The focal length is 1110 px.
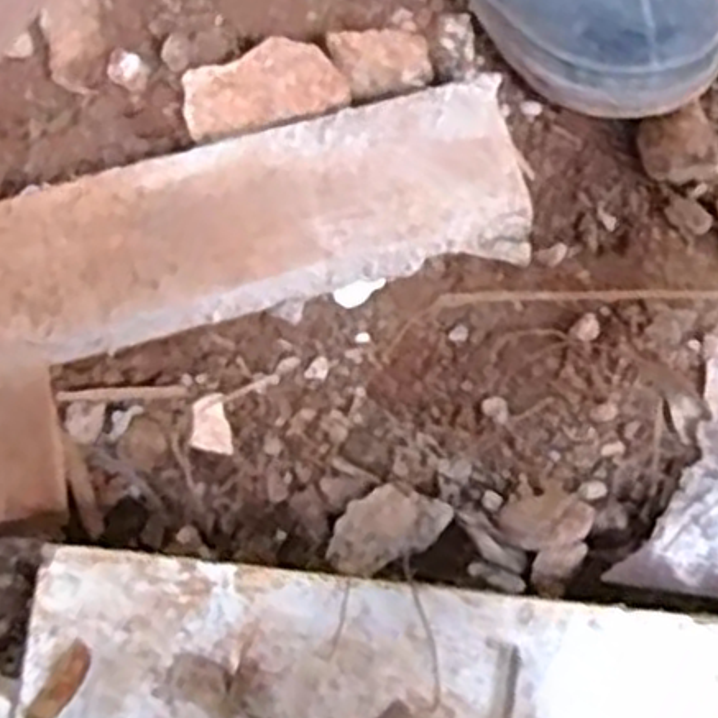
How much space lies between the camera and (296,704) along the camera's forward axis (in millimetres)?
346

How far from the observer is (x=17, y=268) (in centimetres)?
38.0

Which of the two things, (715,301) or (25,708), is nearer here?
(25,708)

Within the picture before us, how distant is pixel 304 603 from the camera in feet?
1.155

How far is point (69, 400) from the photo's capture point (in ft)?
1.322

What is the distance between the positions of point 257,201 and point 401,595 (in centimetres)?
14.1

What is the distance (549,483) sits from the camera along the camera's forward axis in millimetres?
400

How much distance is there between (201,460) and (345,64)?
157 mm

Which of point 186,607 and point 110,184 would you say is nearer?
point 186,607

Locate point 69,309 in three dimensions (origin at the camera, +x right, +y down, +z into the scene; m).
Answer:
(-0.099, -0.017, 0.377)

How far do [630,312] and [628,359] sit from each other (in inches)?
0.67

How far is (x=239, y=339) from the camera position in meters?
0.411

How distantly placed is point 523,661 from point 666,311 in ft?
0.455

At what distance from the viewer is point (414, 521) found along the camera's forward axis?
15.25 inches

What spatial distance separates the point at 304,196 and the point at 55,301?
0.094 meters

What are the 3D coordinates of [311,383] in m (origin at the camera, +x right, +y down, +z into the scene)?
(-0.018, 0.008, 0.408)

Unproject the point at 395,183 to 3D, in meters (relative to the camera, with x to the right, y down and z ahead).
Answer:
(0.013, -0.062, 0.387)

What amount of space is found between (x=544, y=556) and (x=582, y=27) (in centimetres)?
18.3

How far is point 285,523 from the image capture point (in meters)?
0.403

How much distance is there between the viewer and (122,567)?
0.355 metres
